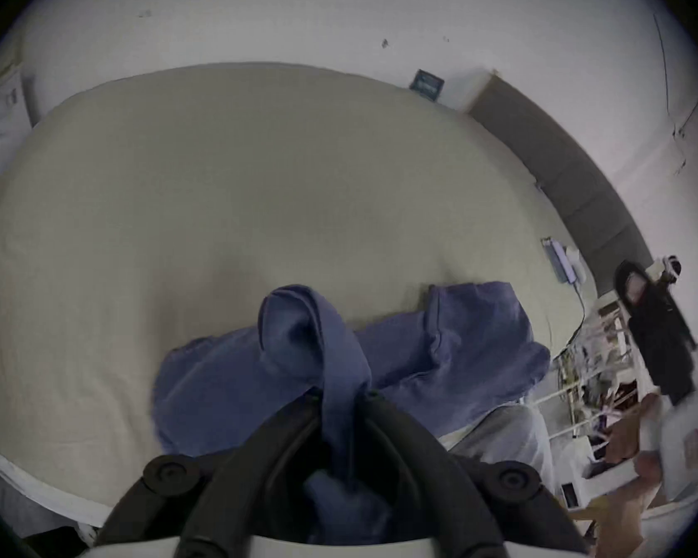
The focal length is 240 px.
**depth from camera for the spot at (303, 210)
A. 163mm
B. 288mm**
B

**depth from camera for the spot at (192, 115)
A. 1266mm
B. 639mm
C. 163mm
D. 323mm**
D

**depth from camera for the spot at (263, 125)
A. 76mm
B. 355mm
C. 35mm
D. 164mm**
B

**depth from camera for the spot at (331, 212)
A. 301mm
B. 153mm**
A

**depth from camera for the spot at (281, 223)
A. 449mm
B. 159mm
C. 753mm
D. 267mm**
D

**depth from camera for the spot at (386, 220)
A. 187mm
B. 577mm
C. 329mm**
C

